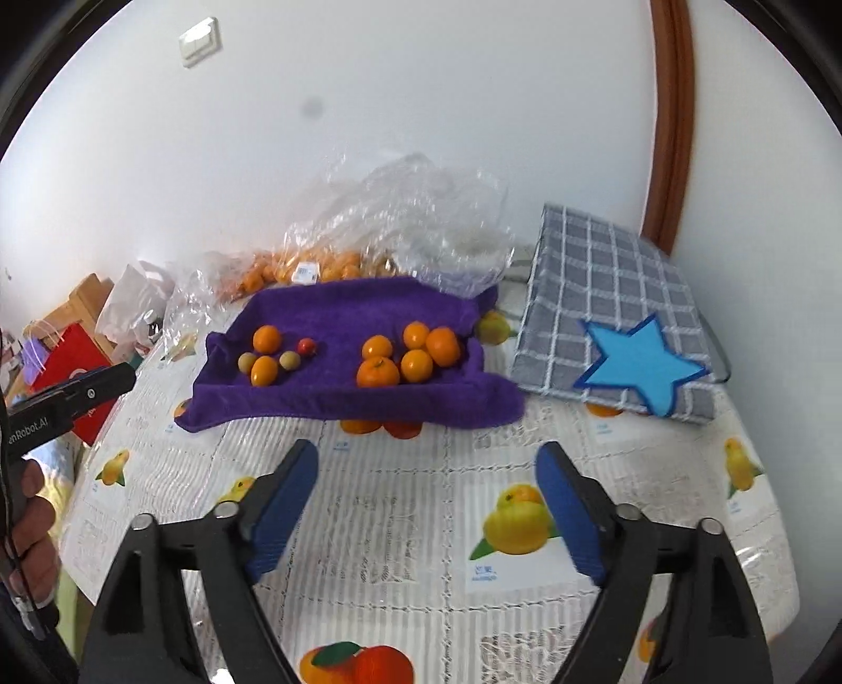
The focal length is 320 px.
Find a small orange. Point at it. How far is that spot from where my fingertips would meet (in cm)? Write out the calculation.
Where the fingertips would meet: pixel (430, 447), depth ≈ 12.9 cm
Small orange: pixel (416, 364), depth ≈ 32.0 cm
Ahead = object depth - fingertip depth = 32.0 - 12.9 = 19.1 cm
Right of the fingertips ≈ -1.2 cm
Down from the fingertips ≈ -3.1 cm
Distance = √(ahead² + right² + down²) = √(19.1² + (-1.2)² + (-3.1)²) = 19.4 cm
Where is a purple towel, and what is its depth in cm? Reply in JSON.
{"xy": [340, 314], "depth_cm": 44.3}
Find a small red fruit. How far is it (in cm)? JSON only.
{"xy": [308, 345], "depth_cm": 37.2}
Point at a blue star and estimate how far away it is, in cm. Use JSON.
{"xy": [638, 359], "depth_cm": 29.8}
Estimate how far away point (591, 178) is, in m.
0.462
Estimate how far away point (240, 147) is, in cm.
43.2
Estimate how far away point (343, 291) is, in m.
0.451
